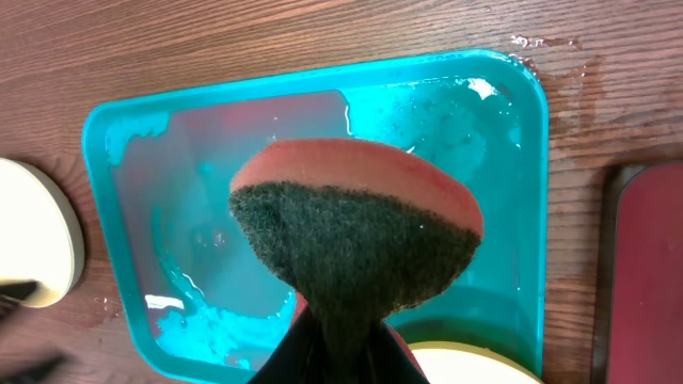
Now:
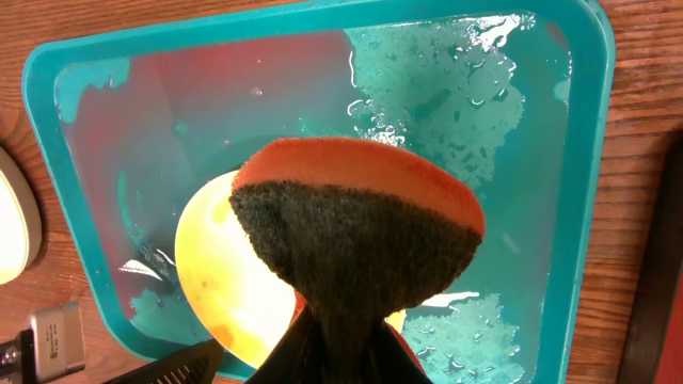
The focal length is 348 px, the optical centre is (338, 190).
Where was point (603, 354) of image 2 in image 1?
[575, 363]
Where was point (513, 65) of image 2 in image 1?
[474, 116]
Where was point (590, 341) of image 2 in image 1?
[563, 351]
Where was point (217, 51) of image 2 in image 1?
[239, 107]
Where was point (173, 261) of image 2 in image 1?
[196, 285]
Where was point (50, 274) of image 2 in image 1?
[88, 298]
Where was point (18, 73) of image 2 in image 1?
[78, 125]
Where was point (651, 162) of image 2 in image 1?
[592, 192]
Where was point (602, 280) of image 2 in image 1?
[566, 293]
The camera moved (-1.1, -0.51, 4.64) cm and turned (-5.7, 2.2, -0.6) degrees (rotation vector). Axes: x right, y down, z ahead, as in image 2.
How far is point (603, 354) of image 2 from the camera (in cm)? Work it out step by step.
Same point in image 1: (575, 363)
Lens distortion: small
Corrected for the turn = (575, 363) rotated by (5.7, -2.2, 0.6) degrees = (545, 320)
Shift in x = 545 − 603 = -58 px
Pixels from centre = 545 − 338 = 207 px
Depth = (focal length × move right − pixels from centre × move ahead) / shift = (348 × (-1.1) − 207 × 4.64) / (-58) = (-382.8 − 960.48) / (-58) = -1343.28 / (-58) = 23.2 cm
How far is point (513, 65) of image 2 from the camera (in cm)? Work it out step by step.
Same point in image 1: (474, 116)
Lens distortion: small
Corrected for the turn = (474, 116) rotated by (5.7, -2.2, 0.6) degrees = (463, 82)
Shift in x = 463 − 513 = -50 px
Pixels from centre = 463 − 338 = 125 px
Depth = (focal length × move right − pixels from centre × move ahead) / shift = (348 × (-1.1) − 125 × 4.64) / (-50) = (-382.8 − 580) / (-50) = -962.8 / (-50) = 19.3 cm
